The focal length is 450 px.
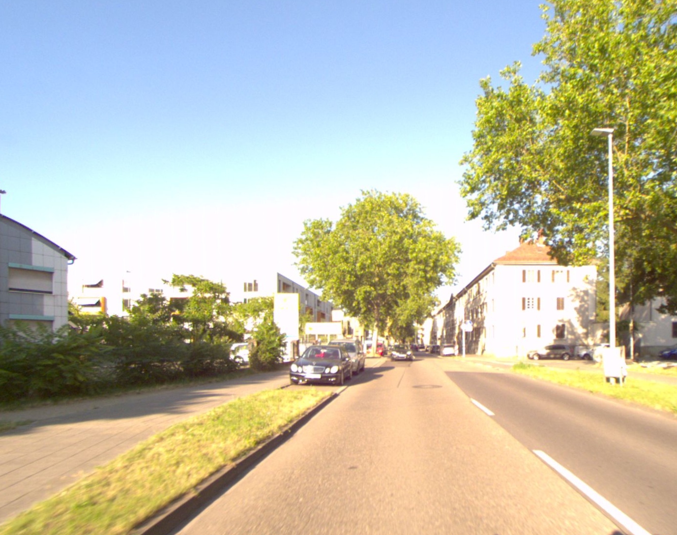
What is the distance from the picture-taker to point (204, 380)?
1663cm

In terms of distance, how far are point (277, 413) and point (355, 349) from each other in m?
11.9

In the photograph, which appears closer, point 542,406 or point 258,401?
point 542,406

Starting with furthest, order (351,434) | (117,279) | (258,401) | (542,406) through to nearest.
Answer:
(117,279), (258,401), (542,406), (351,434)

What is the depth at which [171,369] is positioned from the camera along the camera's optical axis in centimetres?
1476

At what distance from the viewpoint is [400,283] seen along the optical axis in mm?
46079

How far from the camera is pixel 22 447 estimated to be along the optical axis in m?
7.01

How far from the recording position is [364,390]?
48.6ft

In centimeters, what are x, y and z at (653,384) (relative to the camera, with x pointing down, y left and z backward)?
(404, -1131, -1412)

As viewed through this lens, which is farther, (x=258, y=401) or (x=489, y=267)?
(x=489, y=267)

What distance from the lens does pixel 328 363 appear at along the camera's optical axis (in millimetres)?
15785

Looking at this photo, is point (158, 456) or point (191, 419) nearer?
point (158, 456)

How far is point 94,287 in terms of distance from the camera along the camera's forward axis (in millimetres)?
77689

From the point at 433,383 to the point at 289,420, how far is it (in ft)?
28.8

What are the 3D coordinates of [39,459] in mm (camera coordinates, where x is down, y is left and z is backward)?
(2632, 3993, -6378)

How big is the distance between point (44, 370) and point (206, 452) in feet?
23.3

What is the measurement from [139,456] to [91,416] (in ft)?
14.2

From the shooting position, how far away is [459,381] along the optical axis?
1673 cm

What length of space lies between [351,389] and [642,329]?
37.5 m

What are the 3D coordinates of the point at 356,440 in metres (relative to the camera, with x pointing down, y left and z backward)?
(2.92, -0.33, -7.26)

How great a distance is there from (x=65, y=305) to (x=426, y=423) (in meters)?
31.0

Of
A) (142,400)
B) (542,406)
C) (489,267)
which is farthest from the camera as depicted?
(489,267)

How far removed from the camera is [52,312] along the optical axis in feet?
105
